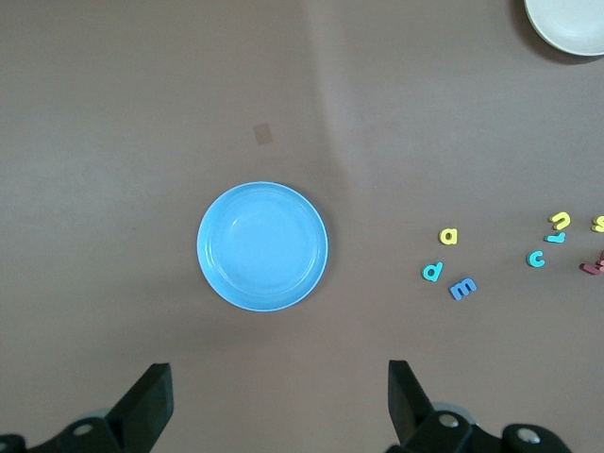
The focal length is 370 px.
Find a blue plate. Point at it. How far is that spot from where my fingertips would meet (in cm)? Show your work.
Where the fingertips would meet: pixel (282, 368), depth ≈ 16.4 cm
Blue plate: pixel (263, 245), depth ≈ 57.2 cm
Forward = object depth - fingertip depth = 57.2 - 16.4 = 40.8 cm
Right of the fingertips ≈ -5.4 cm
Down from the fingertips ≈ -3.8 cm
Straight-line distance = √(forward² + right² + down²) = √(40.8² + (-5.4)² + (-3.8)²) = 41.3 cm
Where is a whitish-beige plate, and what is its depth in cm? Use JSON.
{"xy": [571, 24], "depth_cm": 52.9}
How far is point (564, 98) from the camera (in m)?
0.543
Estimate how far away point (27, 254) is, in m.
0.588
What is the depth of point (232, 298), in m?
0.568
